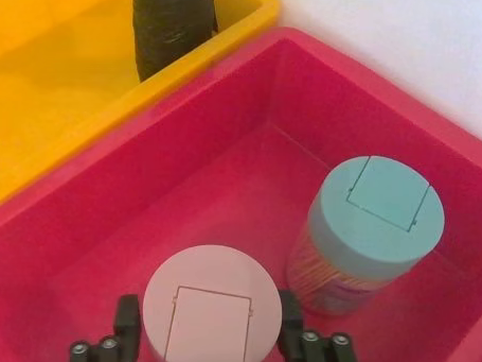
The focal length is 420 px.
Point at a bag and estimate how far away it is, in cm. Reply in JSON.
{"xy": [168, 13], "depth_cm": 22.3}
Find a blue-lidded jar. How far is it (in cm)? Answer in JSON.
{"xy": [369, 236], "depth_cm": 16.0}
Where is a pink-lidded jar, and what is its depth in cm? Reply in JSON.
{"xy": [211, 330], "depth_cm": 14.3}
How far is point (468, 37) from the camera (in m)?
0.20
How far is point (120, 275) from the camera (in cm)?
24.0
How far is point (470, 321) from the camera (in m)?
0.17
